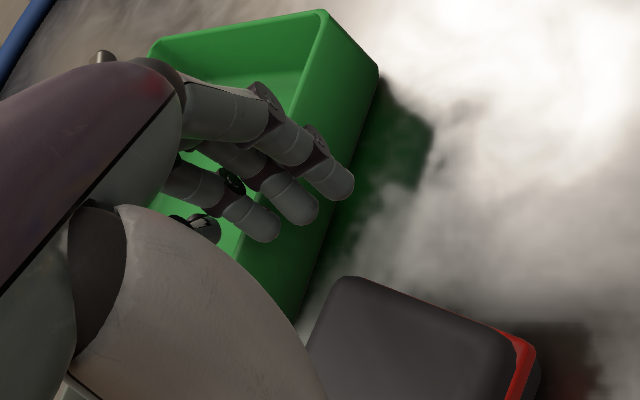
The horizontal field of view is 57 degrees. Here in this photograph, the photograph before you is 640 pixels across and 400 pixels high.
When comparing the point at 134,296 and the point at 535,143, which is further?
the point at 535,143

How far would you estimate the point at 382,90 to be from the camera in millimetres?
301

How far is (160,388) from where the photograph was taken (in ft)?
0.270

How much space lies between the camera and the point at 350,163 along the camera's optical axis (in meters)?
0.294

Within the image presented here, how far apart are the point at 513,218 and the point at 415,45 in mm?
114

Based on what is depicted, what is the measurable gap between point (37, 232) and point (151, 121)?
1.51 inches

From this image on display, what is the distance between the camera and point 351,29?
336 millimetres

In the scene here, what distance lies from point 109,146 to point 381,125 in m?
0.210

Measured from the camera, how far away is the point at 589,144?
0.222 metres

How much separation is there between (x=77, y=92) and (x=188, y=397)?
5.3 cm

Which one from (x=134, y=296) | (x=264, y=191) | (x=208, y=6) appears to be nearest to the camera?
(x=134, y=296)

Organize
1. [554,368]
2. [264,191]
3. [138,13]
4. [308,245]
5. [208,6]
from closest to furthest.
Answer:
[554,368]
[264,191]
[308,245]
[208,6]
[138,13]

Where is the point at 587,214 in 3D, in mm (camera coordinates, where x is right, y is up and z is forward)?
(96, -5, 212)

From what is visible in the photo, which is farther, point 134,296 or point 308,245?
point 308,245

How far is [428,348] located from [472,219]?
0.077 meters

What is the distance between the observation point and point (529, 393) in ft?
0.616

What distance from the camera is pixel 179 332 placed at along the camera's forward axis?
0.082 meters

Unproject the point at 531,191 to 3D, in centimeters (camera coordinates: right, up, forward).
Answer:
(8.2, 0.3, 22.9)

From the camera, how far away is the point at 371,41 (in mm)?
321

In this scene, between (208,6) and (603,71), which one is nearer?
(603,71)

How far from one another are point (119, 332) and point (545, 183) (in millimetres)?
188

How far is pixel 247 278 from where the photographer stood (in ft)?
0.309

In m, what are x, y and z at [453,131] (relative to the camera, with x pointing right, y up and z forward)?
(0.060, 0.031, 0.263)
